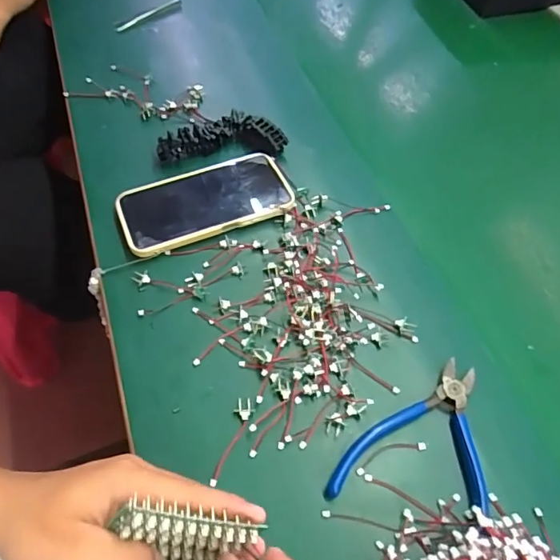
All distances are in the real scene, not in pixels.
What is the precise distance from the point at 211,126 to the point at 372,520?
39.2 centimetres

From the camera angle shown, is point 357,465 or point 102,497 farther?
point 357,465

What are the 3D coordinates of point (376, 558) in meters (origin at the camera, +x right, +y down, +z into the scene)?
(0.060, 0.183, 0.345)

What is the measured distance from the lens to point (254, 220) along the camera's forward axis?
475 mm

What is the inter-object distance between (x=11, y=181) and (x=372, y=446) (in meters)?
0.508

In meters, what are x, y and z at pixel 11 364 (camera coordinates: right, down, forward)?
(-0.628, 0.197, 1.064)

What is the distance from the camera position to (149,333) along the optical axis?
414 mm

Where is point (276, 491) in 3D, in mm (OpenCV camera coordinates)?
(-6, 151, 362)

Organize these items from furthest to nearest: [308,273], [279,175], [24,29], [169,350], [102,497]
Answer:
[24,29], [279,175], [308,273], [169,350], [102,497]

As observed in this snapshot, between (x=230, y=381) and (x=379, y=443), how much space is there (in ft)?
0.395

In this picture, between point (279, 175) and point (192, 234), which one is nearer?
point (192, 234)

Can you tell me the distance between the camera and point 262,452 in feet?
1.221

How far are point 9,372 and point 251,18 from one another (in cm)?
93.6

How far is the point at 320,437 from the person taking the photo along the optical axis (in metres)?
0.382

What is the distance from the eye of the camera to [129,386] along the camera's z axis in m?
0.386

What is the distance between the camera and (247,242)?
470 millimetres

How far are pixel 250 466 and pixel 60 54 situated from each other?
0.550 meters

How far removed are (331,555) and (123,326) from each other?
233 mm

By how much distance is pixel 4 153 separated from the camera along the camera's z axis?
0.578 m

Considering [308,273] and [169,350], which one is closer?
[169,350]

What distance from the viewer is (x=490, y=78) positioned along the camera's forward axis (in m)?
0.710

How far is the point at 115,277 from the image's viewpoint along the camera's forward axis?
438 mm

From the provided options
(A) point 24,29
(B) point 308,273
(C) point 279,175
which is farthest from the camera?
(A) point 24,29
